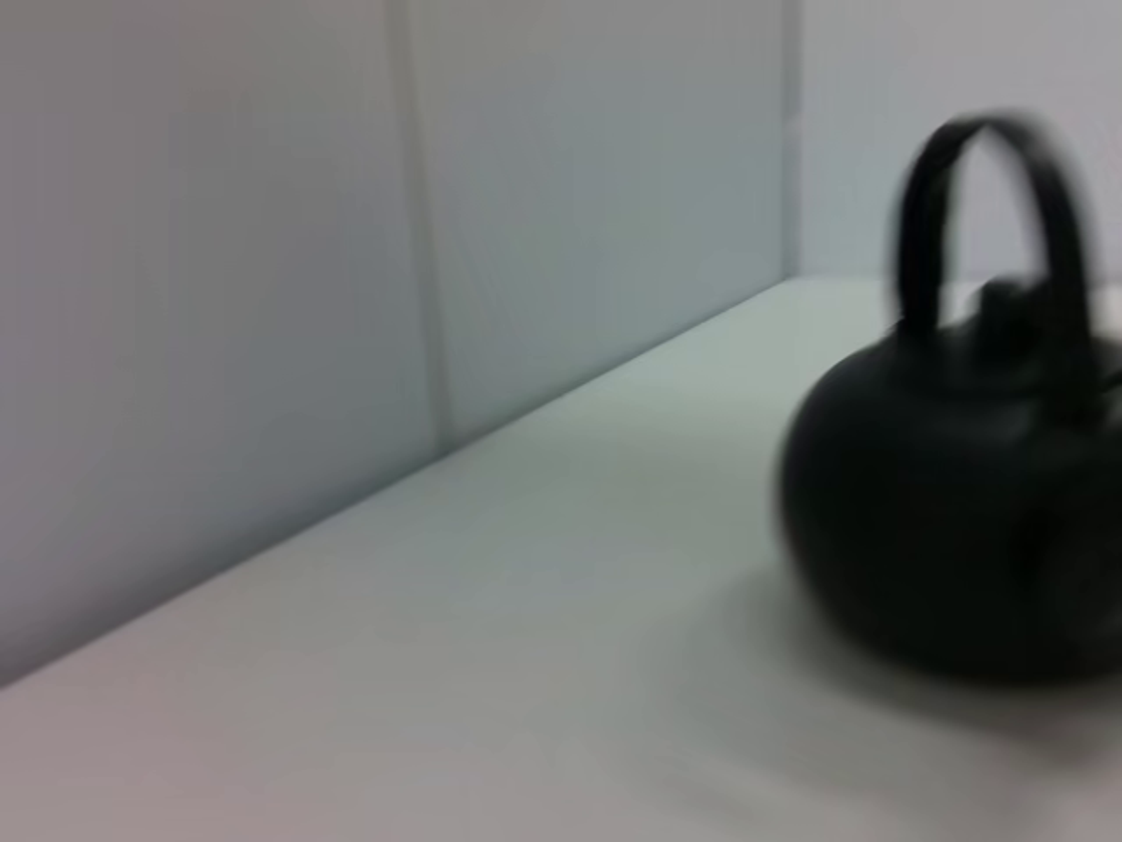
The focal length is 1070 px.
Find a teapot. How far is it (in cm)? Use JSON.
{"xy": [965, 528], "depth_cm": 28.2}
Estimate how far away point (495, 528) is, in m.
0.456
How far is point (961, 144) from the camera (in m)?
0.325
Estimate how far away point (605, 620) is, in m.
0.373
